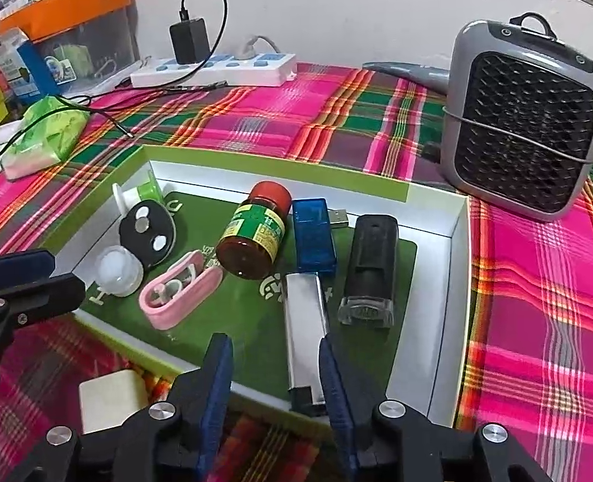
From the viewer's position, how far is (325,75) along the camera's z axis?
1.409ft

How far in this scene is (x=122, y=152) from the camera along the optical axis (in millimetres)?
310

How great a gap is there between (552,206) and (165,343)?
26.6 cm

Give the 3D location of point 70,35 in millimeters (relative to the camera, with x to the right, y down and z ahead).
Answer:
(-399, -384, 446)

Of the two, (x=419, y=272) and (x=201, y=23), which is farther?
(x=201, y=23)

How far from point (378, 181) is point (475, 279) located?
0.275ft

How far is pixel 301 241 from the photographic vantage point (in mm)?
193

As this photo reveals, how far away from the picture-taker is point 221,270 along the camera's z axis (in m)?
0.186

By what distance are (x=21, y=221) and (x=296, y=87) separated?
0.346 meters

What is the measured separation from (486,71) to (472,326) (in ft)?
0.501

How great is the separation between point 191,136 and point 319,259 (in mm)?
213

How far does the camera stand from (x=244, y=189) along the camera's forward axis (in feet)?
0.804

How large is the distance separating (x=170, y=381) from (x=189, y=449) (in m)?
0.096

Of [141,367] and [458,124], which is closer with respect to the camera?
[141,367]

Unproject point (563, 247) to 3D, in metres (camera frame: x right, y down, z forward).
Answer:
(0.202, 0.002, 0.204)

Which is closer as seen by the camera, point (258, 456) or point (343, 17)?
point (258, 456)

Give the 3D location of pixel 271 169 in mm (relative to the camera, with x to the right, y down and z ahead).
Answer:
(-16, -47, 226)

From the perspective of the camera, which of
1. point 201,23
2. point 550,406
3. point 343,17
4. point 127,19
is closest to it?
point 550,406

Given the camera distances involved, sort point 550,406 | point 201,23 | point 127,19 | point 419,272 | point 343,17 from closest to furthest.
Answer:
point 550,406, point 419,272, point 201,23, point 343,17, point 127,19

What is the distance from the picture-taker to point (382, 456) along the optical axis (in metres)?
0.061

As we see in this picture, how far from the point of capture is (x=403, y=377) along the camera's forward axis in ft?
0.492

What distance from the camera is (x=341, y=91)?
0.389m

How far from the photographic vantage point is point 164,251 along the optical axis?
0.196 meters
